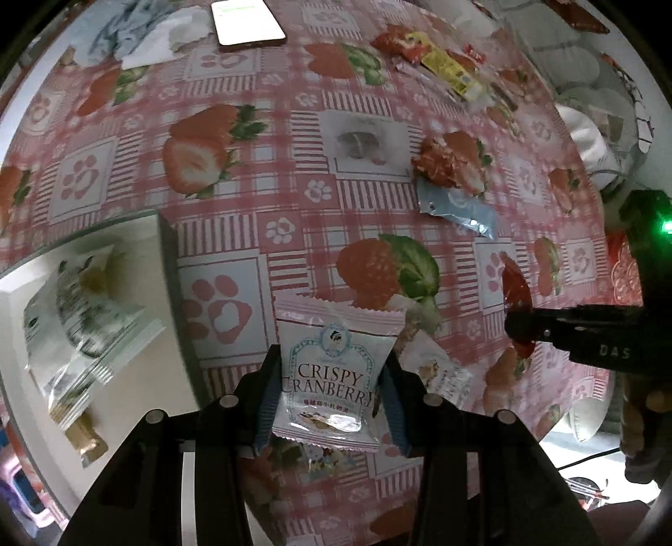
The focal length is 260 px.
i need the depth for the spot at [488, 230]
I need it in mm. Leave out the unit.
214

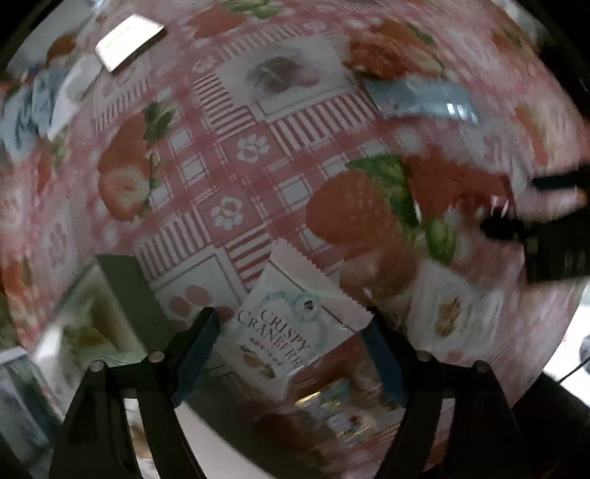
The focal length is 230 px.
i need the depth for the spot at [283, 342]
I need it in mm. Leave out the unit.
128

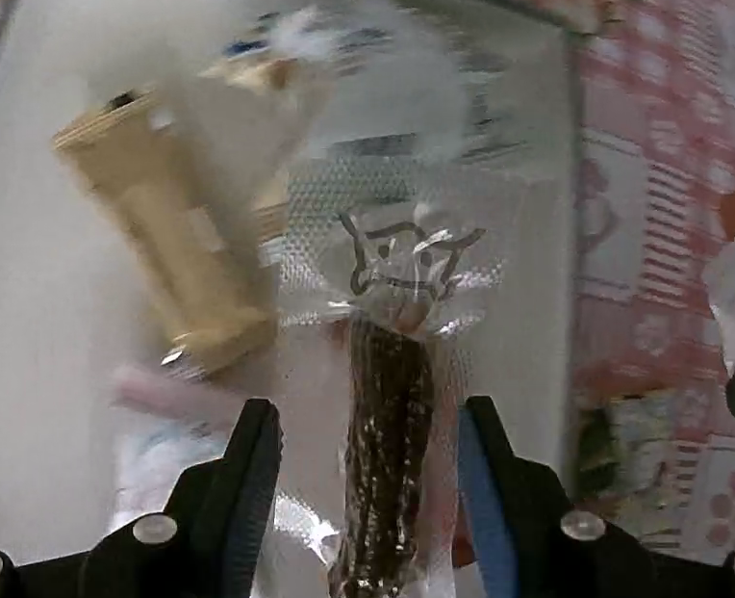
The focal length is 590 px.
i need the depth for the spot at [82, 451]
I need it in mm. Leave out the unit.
185

